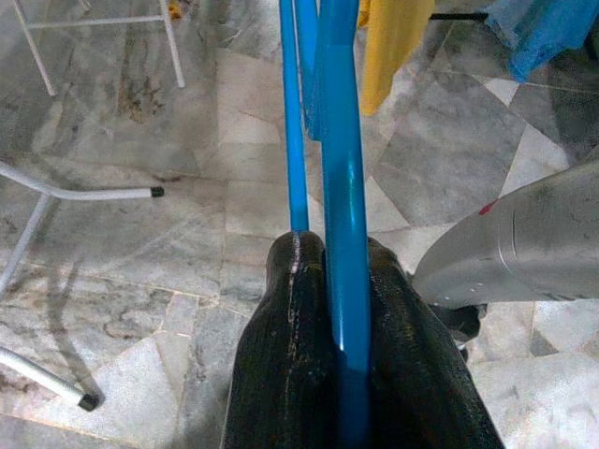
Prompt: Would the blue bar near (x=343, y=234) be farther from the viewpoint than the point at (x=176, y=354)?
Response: no

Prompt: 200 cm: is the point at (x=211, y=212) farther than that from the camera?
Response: no

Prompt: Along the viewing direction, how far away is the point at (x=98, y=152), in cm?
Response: I'd estimate 101.3 cm.

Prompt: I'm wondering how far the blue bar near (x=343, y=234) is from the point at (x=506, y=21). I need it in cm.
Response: Looks like 132.9 cm.

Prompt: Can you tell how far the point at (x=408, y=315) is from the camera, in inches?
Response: Maybe 2.5 in.

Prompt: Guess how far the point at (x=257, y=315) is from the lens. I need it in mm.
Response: Maybe 67 mm.

